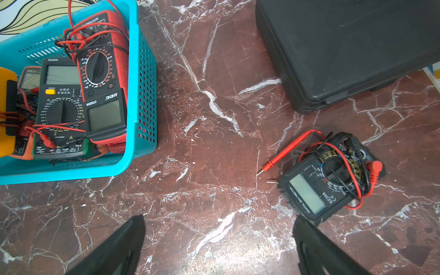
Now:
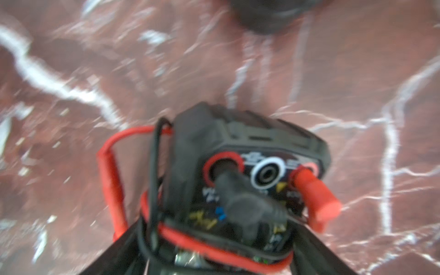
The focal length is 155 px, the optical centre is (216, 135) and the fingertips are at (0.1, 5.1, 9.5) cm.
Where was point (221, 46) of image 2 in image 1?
[284, 114]
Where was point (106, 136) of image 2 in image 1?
[231, 134]
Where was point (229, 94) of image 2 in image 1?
[285, 130]
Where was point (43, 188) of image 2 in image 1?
[196, 148]
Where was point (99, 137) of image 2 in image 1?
[228, 134]
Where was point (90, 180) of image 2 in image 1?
[217, 150]
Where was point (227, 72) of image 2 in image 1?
[285, 123]
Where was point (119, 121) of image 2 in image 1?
[238, 130]
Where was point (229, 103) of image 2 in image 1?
[284, 134]
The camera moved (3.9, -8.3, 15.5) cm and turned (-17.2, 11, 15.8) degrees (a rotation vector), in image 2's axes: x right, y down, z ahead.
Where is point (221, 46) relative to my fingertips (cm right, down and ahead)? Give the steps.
Match in image 1: (284, 114)
Lens distortion: small, but non-square pixels can throw off triangulation
Depth: about 9.3 cm
Right of the camera: about 0.3 cm
Down from the camera: about -5.0 cm
From the fingertips = (right, down, depth) - fingertips = (0.3, -5.0, 9.3) - (0.1, 5.1, 9.5) = (0.2, -10.1, -0.2) cm
Would the fingertips close on that exact spot? no
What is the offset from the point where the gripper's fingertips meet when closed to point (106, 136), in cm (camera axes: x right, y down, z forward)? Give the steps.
Match in image 1: (231, 134)
Lens distortion: small
Corrected for the turn = (231, 134) rotated by (17.2, -11, -15.8) degrees = (194, 86)
Parallax in x = 194 - 106 = 88 px
Pixels from centre = 194 - 216 = -22 px
Depth = (focal length * move right - pixels from centre * move ahead) / parallax = (155 * 3.9 - (-22) * 15.5) / 88 = (604.5 - (-341)) / 88 = 945.5 / 88 = 10.7 cm
Right of the camera = (x - centre x) * depth / focal length = (106 - 216) * 10.7 / 155 = -7.6 cm
Down from the camera = (y - centre y) * depth / focal length = (136 - 135) * 10.7 / 155 = 0.1 cm
From the fingertips = (right, down, depth) - fingertips = (-7.6, 0.1, 10.7) - (0.1, 5.1, 9.5) = (-7.7, -5.0, 1.2) cm
Would the fingertips close on that exact spot? no
